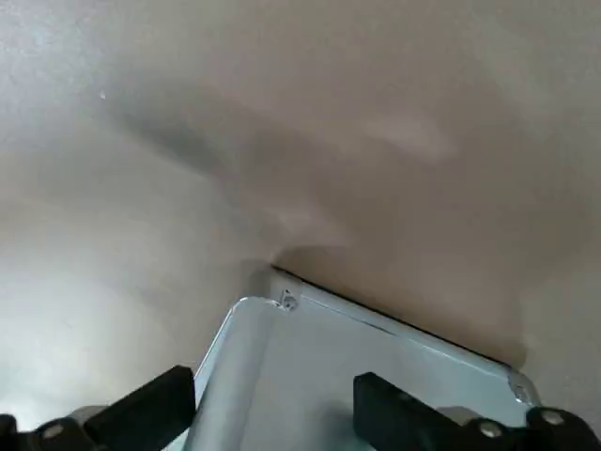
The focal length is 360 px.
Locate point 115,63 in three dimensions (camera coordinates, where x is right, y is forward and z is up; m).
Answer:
(-0.066, 0.128, 0.058)

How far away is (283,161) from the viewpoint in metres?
0.14

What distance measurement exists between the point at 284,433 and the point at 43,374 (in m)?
0.28

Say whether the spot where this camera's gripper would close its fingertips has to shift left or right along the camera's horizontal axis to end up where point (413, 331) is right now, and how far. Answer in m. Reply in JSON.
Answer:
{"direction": "right", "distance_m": 0.062}

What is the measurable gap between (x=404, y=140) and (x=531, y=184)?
1.90 inches

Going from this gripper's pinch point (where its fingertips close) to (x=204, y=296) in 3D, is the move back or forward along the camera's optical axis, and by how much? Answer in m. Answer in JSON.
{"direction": "forward", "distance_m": 0.043}

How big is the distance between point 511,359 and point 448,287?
0.06 metres

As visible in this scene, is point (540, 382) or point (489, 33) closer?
point (489, 33)

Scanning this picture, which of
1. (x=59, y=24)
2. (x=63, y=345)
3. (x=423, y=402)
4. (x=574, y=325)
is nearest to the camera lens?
(x=423, y=402)

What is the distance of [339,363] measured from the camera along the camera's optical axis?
149mm

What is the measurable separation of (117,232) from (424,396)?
16.1 cm

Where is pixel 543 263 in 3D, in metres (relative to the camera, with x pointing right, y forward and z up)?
(0.099, 0.147, -0.015)

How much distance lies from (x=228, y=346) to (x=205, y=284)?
0.199ft

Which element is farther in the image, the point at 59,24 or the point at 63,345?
the point at 63,345

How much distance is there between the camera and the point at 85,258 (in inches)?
7.78

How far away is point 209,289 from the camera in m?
0.19

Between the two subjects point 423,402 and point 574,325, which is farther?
point 574,325

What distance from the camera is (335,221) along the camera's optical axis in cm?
15.3

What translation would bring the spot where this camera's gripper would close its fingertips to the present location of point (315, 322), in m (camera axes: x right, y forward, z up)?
(0.015, 0.002, 0.013)

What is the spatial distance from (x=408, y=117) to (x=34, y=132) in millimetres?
151

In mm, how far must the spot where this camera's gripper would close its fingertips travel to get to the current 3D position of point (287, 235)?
51

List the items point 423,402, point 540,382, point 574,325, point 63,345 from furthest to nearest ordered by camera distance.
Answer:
point 63,345 > point 540,382 > point 574,325 > point 423,402

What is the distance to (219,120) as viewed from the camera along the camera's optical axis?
0.13 m

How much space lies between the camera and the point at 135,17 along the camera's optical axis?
0.384ft

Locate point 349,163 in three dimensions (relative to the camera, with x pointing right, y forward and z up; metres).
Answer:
(0.018, 0.135, 0.024)

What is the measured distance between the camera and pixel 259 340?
0.467ft

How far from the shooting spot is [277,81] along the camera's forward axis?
12.2cm
